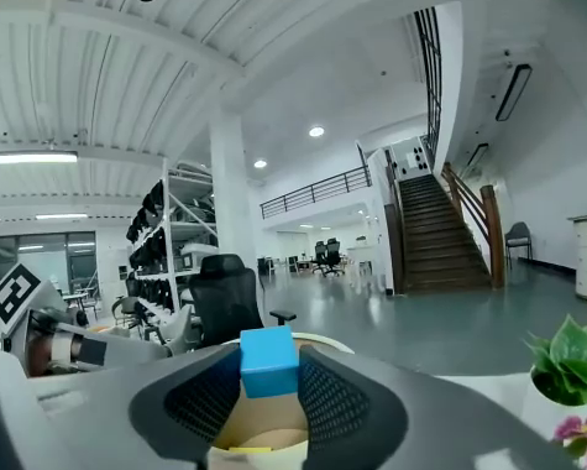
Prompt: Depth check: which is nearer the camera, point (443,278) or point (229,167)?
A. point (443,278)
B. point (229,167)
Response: B.

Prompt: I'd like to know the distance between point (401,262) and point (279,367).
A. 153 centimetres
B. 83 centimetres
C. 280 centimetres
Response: C.

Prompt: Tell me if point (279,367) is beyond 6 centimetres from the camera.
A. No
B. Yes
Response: B.

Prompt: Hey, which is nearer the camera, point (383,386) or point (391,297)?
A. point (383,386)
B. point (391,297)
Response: A.

